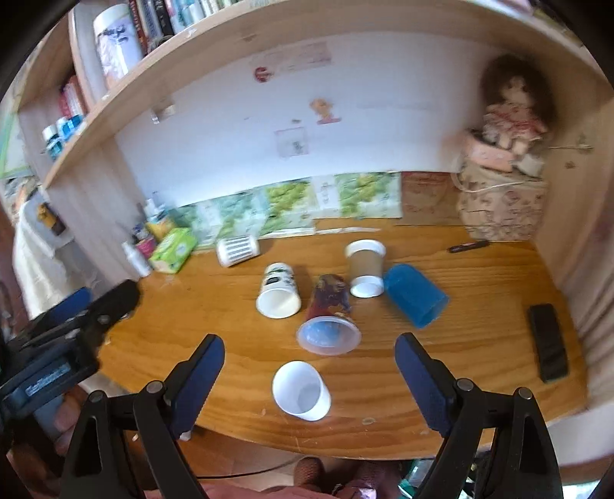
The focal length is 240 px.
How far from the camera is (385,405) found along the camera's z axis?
29.0 cm

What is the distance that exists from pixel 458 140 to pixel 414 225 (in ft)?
0.796

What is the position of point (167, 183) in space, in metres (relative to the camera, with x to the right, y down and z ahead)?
(-0.452, -0.275, 0.617)

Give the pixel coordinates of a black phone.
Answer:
(548, 347)

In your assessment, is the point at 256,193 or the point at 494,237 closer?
the point at 494,237

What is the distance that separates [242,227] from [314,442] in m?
0.579

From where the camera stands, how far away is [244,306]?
0.473 m

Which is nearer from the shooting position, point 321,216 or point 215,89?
point 215,89

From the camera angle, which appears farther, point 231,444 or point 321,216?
point 231,444

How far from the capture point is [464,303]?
362 mm

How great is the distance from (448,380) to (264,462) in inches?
44.98

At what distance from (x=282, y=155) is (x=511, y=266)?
1.945ft

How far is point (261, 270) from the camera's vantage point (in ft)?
1.744

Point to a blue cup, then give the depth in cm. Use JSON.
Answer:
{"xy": [415, 294], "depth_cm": 34.5}

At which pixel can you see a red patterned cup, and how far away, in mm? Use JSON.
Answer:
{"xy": [329, 315], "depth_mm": 319}

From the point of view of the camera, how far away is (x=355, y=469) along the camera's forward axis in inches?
27.76

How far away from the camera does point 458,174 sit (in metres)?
0.474

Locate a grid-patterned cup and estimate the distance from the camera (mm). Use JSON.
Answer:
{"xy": [237, 250], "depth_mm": 528}

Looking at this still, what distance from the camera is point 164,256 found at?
0.567 metres

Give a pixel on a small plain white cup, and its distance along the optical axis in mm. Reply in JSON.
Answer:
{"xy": [301, 390], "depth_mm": 304}

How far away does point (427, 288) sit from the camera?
0.338m

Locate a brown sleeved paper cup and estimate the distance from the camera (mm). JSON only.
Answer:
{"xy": [365, 267], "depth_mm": 397}

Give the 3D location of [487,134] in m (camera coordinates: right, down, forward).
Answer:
(0.371, -0.284, 0.328)
